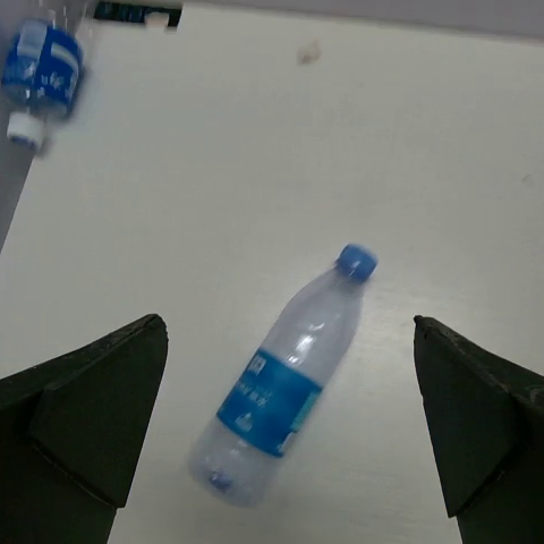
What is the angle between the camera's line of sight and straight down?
approximately 17°
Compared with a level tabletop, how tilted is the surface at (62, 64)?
approximately 65°
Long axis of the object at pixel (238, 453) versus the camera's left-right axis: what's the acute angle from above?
approximately 58°
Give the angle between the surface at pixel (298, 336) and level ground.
approximately 17°
